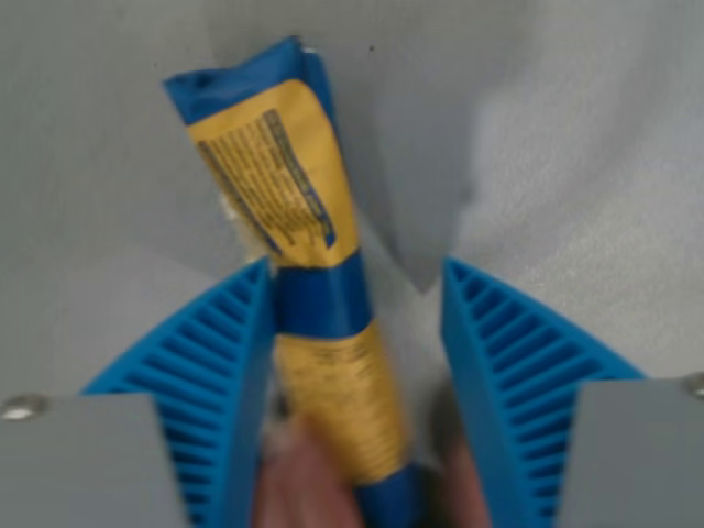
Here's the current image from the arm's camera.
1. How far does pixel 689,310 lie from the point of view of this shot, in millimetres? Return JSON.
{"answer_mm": 217}
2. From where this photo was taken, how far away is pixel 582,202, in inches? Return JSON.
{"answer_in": 8.0}
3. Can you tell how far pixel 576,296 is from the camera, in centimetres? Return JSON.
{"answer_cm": 21.5}
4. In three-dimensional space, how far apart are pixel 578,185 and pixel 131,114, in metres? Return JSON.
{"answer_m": 0.131}
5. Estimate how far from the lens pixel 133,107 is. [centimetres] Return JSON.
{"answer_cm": 19.0}
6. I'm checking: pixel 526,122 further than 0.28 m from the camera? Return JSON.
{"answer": false}
